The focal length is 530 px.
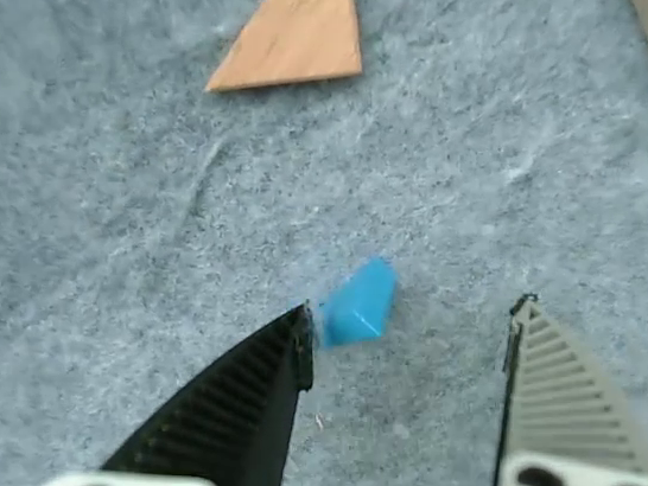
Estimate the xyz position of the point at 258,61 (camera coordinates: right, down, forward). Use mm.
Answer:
(-14, -38, 113)

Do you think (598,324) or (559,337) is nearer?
(559,337)

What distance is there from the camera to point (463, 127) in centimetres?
12.7

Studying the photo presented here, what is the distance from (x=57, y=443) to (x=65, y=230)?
0.254 ft

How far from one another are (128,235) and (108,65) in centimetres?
4.2

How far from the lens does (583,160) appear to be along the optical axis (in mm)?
131

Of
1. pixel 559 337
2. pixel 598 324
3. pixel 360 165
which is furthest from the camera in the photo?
pixel 598 324

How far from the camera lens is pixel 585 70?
122mm

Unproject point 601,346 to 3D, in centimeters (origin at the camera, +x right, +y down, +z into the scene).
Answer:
(8.3, 3.1, 15.8)

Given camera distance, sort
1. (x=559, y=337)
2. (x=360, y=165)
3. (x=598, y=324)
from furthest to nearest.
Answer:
(x=598, y=324), (x=360, y=165), (x=559, y=337)

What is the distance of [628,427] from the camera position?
0.266ft

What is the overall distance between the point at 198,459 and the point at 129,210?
74 mm

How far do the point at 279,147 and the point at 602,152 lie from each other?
7.9 cm

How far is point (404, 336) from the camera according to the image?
155mm

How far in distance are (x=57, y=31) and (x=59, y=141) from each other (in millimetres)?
25

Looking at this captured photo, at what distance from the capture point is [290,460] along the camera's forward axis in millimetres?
178

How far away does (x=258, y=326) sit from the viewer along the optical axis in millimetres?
154

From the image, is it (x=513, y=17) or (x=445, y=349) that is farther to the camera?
(x=445, y=349)

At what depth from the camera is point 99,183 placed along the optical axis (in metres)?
0.134

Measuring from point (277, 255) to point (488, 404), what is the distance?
8.4 cm

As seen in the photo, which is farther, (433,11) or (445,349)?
(445,349)

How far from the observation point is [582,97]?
0.124 metres

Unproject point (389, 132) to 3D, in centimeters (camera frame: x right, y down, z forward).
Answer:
(1.6, -2.7, 12.8)
